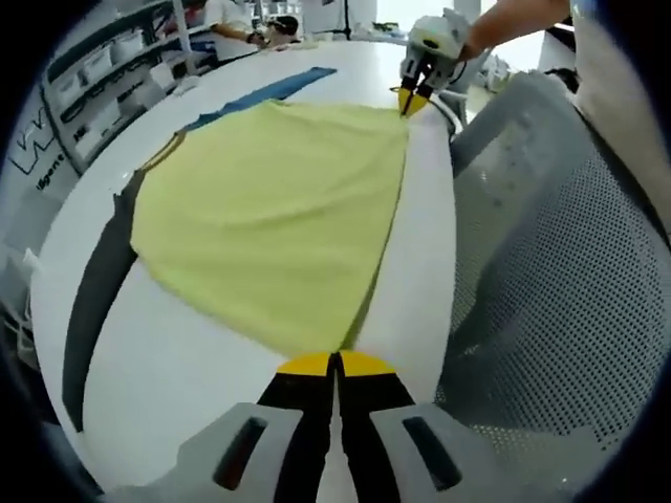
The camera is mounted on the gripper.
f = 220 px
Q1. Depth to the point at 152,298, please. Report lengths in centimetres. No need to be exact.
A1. about 15 centimetres

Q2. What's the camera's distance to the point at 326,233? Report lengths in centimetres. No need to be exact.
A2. about 18 centimetres

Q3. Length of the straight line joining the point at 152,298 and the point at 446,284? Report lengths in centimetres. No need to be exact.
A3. about 26 centimetres

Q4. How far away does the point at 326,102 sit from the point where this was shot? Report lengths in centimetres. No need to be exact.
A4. about 34 centimetres

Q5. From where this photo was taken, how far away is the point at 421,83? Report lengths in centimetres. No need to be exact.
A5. about 26 centimetres

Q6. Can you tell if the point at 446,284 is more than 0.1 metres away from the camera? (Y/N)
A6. Y

